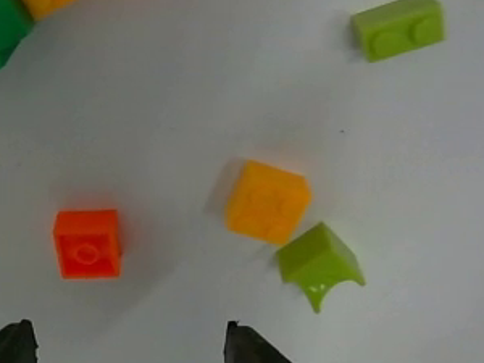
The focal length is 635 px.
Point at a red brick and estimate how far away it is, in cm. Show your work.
Pixel: (88, 242)
Edge pixels: (88, 210), (88, 278)
Apparent size = 278 - 210 = 68 px
Real size ≈ 1.8 cm
Depth = focal length × real size / apparent size = 635 × 1.8 / 68 = 16.8 cm
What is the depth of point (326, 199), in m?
0.161
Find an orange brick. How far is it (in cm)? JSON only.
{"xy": [266, 200], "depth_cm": 15.3}
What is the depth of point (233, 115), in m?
0.148
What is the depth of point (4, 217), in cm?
16.7
